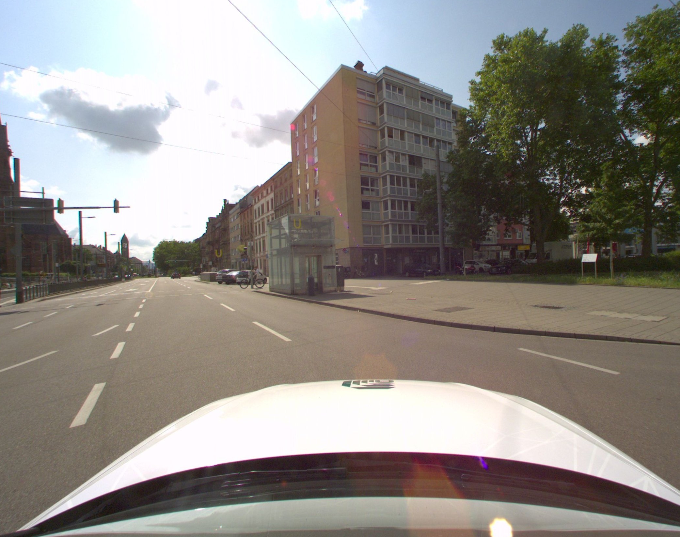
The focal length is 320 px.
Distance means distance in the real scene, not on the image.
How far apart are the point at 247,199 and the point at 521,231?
6143 cm

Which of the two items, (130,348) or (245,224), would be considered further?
(245,224)

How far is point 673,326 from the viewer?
6.48 meters

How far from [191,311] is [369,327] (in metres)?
7.80

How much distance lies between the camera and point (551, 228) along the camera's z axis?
108 ft

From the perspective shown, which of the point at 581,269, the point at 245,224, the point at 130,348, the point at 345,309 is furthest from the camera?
the point at 245,224

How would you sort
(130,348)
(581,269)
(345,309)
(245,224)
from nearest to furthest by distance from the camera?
(130,348), (345,309), (581,269), (245,224)

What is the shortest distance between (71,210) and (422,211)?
2514 centimetres

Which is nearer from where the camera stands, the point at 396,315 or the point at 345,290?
the point at 396,315

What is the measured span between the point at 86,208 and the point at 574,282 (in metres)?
27.9

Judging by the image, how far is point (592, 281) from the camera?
1409cm

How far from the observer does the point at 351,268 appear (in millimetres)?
33777

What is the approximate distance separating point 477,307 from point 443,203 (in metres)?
20.0

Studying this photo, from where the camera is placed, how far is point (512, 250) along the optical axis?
48.5 metres

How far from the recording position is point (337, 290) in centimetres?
1855

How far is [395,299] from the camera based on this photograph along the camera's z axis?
13.3 m

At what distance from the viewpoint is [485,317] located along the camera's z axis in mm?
8331

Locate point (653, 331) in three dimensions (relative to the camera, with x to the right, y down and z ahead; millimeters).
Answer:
(6462, 1291, 6075)

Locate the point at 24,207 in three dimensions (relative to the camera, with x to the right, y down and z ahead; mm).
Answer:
(-18017, -3468, 19591)

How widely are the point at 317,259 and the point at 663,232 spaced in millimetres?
34769

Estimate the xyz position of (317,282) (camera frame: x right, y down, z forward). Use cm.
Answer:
(-120, 76, 1835)

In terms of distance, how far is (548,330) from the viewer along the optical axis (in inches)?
253

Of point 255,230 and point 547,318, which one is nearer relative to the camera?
point 547,318
